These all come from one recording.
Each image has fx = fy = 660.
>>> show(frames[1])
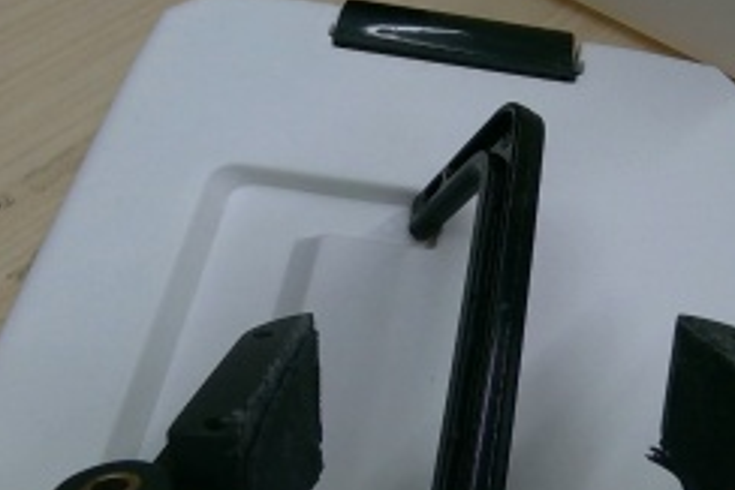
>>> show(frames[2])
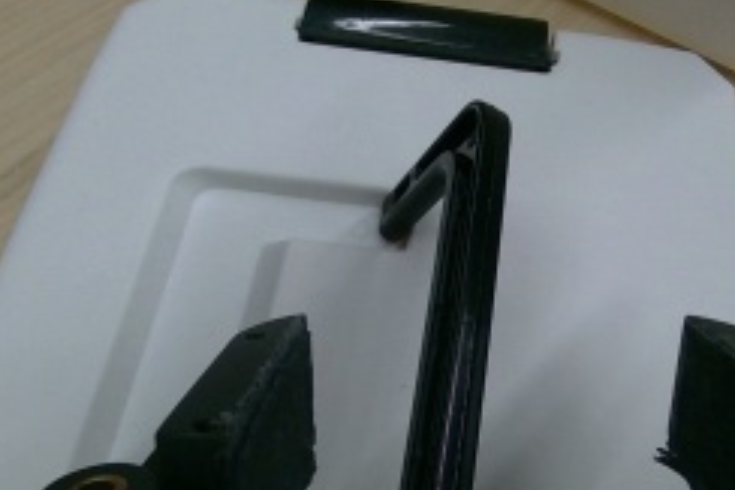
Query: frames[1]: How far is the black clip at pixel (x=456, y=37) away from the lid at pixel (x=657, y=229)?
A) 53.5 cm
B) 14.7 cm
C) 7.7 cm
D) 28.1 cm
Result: C) 7.7 cm
